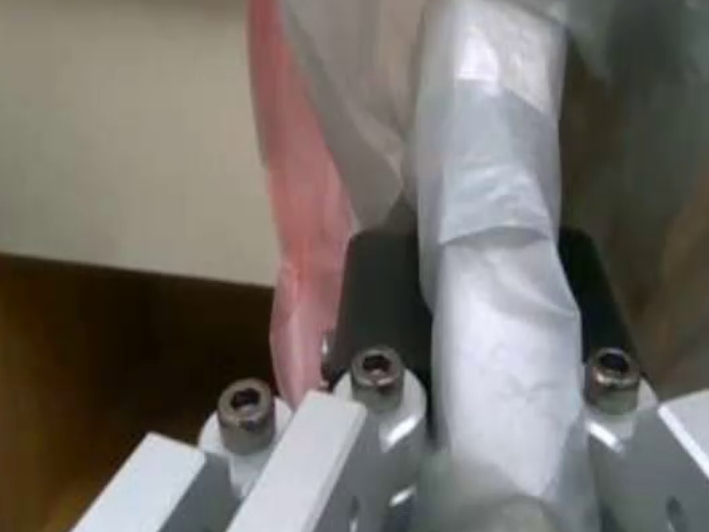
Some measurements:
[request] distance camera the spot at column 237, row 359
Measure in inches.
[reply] Approximately 30.1 inches.
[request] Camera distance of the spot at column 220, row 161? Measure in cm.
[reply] Somewhere near 39.8 centimetres.
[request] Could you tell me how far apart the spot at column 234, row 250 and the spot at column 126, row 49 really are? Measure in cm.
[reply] It's about 10.9 centimetres.
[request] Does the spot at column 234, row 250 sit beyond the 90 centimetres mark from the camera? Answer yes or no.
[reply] no
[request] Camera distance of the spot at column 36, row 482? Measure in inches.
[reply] I'd estimate 21.4 inches.
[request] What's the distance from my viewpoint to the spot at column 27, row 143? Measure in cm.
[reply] Looks like 40.4 centimetres.
